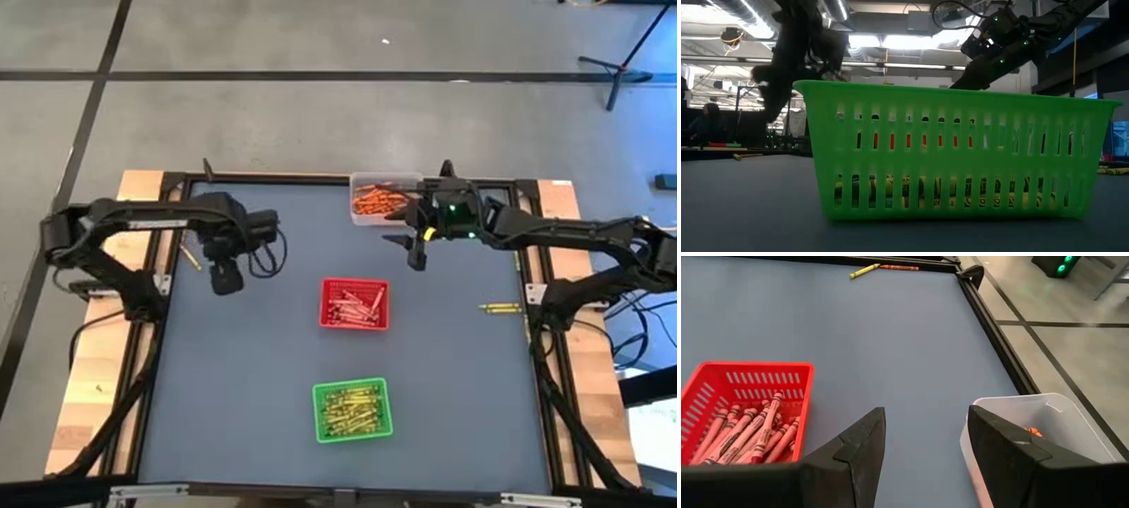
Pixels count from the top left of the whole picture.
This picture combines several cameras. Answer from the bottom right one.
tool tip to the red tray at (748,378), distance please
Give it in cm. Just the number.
24
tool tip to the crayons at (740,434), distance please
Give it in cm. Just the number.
22
